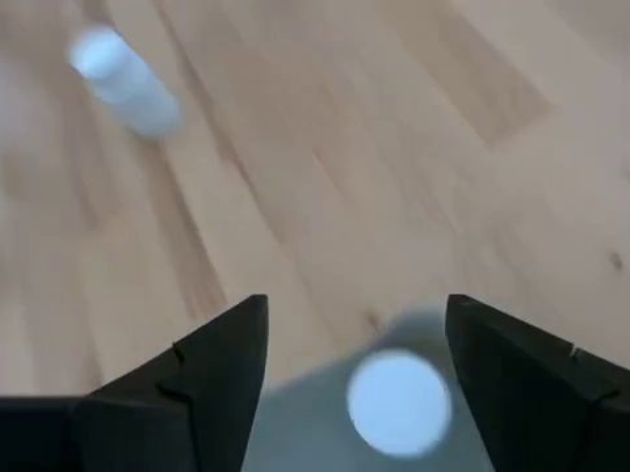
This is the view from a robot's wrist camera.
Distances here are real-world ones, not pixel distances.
* **measured distance the spot at pixel x=460, y=270 to the spot at pixel x=125, y=172:** 25 cm
* **the bottle cap seen at x=398, y=399 observed depth:** 15 cm
* **which farther the spot at pixel x=477, y=317 vs the spot at pixel x=125, y=172:** the spot at pixel x=125, y=172
